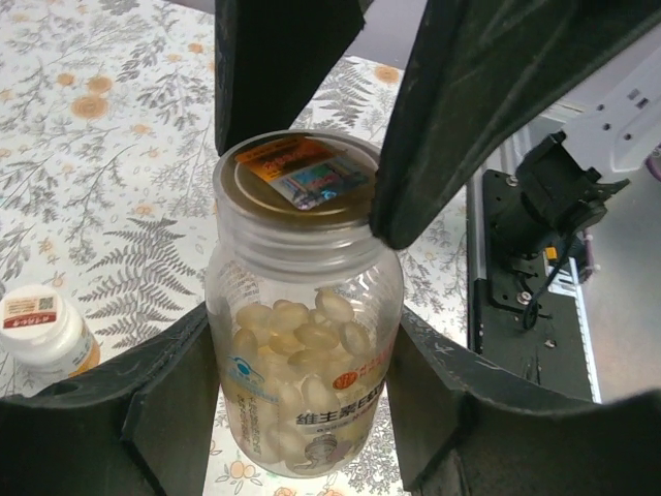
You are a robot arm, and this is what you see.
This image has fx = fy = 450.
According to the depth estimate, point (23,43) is 53.8 centimeters from the camera.
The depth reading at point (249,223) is 8.4 centimeters.
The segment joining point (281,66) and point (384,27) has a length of 65.3 centimeters.
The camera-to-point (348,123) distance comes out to 59.4 centimeters.
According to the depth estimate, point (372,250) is 9.3 centimeters from the camera.
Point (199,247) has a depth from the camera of 44.6 centimeters.
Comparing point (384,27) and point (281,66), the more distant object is point (384,27).
